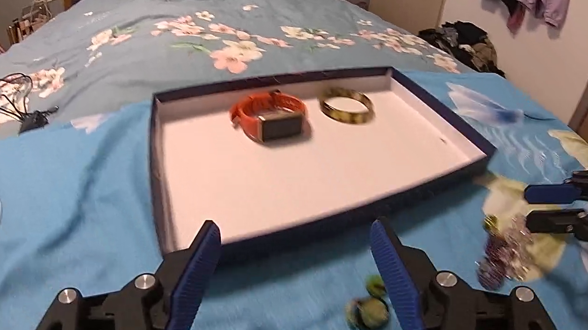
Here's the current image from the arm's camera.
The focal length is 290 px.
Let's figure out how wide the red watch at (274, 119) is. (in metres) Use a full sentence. The red watch at (274, 119) is roughly 0.071 meters across.
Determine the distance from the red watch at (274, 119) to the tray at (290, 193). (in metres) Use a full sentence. The distance of the red watch at (274, 119) from the tray at (290, 193) is about 0.069 meters.
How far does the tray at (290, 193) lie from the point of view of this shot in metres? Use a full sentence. The distance between the lens and the tray at (290, 193) is 0.216 meters.
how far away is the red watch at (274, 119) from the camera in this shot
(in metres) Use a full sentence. From the lens, the red watch at (274, 119) is about 0.250 meters away.
